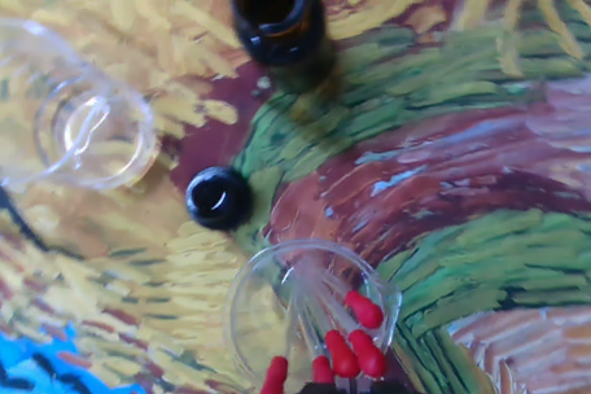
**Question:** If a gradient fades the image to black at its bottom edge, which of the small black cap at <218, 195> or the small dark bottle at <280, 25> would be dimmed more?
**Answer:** the small black cap

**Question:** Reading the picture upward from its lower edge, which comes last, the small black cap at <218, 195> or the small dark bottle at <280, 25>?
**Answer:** the small dark bottle

